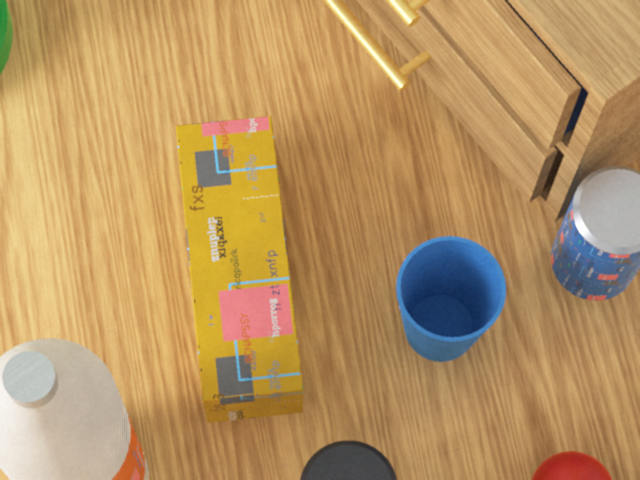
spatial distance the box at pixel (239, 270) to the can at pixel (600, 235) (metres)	0.26
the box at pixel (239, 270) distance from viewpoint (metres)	1.29
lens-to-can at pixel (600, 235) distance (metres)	1.24
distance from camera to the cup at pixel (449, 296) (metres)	1.35
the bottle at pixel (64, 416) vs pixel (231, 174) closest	bottle at pixel (64, 416)
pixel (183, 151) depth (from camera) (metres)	1.31
